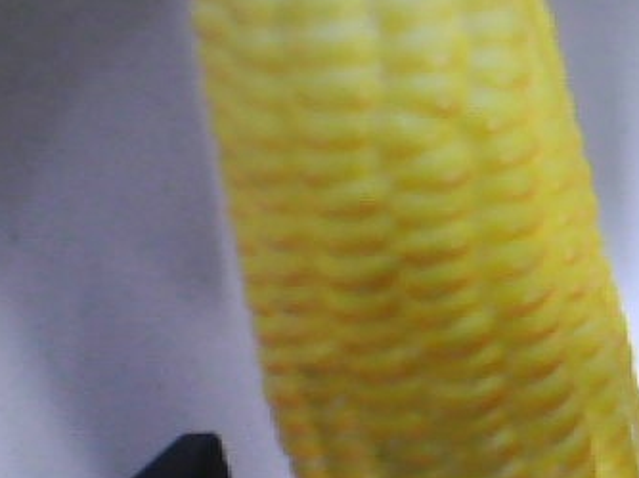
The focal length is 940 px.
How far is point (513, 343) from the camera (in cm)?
10.1
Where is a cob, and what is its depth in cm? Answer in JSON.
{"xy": [412, 205], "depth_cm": 9.4}
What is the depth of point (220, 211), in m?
0.153
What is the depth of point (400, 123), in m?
0.092
